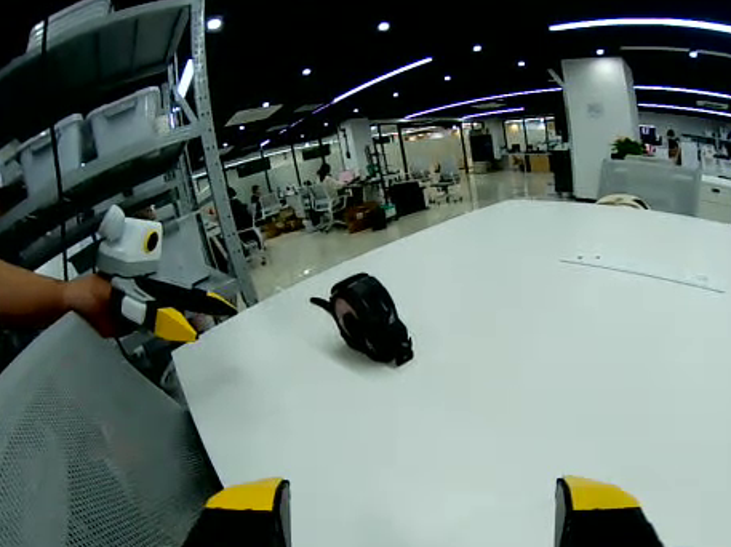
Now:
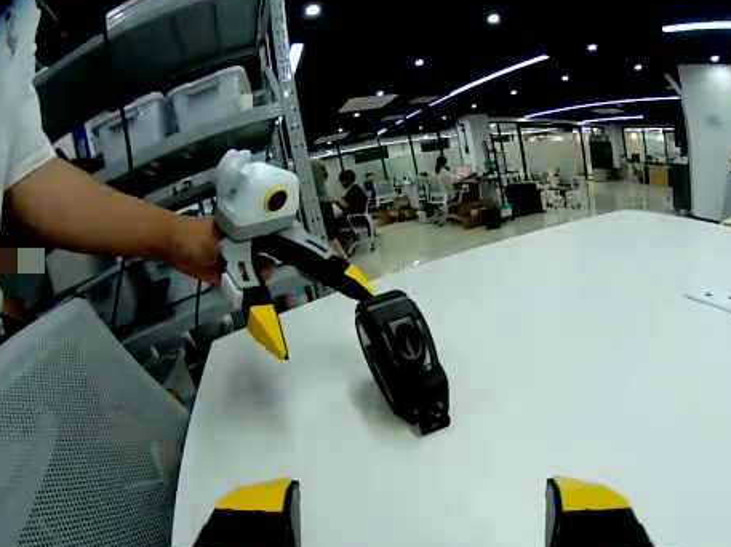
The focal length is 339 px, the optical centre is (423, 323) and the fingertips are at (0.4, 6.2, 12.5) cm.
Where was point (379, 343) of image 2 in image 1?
[360, 307]
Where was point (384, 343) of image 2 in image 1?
[364, 306]
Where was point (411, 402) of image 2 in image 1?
[386, 349]
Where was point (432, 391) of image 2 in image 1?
[399, 336]
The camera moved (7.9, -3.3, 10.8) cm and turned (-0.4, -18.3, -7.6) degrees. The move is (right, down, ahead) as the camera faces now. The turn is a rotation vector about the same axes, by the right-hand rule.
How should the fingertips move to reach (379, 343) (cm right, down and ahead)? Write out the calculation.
In image 1: (360, 307)
Lens distortion: small
Without the rotation = (360, 307) rotated by (0.4, 18.3, 7.6) degrees = (472, 304)
Parallax in x = 472 - 379 = 93 px
Pixels from centre = 472 - 423 = 49 px
Depth = (focal length * move right - pixels from centre * move ahead) / parallax = (339 * 7.9 - 49 * 10.8) / 93 = (2678.1 - 529.2) / 93 = 2148.9 / 93 = 23.1 cm
Right of the camera = (x - centre x) * depth / focal length = (379 - 423) * 23.1 / 339 = -3.0 cm
Down from the camera = (y - centre y) * depth / focal length = (343 - 323) * 23.1 / 339 = 1.4 cm
Offset = (right, down, depth) - fingertips = (-3.0, 1.4, 23.1) - (0.4, 6.2, 12.5) = (-3.4, -4.8, 10.6) cm
Would closing now pinch that exact spot? no
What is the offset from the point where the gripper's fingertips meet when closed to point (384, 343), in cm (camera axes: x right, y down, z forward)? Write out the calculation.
In image 1: (364, 306)
Lens distortion: small
Without the rotation = (364, 306) rotated by (0.4, 18.3, 7.6) degrees = (476, 303)
Parallax in x = 476 - 384 = 92 px
Pixels from centre = 476 - 423 = 53 px
Depth = (focal length * move right - pixels from centre * move ahead) / parallax = (339 * 7.9 - 53 * 10.8) / 92 = (2678.1 - 572.4) / 92 = 2105.7 / 92 = 22.9 cm
Right of the camera = (x - centre x) * depth / focal length = (384 - 423) * 22.9 / 339 = -2.6 cm
Down from the camera = (y - centre y) * depth / focal length = (343 - 323) * 22.9 / 339 = 1.4 cm
Offset = (right, down, depth) - fingertips = (-2.6, 1.4, 22.9) - (0.4, 6.2, 12.5) = (-3.0, -4.8, 10.4) cm
Would closing now pinch that exact spot? no
